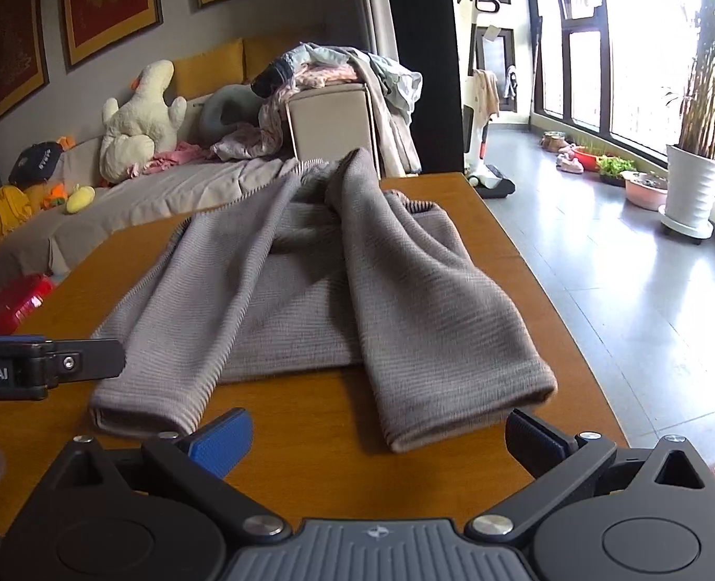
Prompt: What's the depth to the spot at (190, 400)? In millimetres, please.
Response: Approx. 198 mm.

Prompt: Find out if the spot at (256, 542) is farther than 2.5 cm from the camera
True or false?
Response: True.

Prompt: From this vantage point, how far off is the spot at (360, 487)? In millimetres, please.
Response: Approx. 162 mm.

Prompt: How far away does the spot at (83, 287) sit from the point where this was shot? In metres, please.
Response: Approx. 0.420 m.

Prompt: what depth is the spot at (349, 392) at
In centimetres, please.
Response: Approx. 21.6 cm.

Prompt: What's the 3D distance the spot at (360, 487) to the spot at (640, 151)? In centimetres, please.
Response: Approx. 279.5 cm.

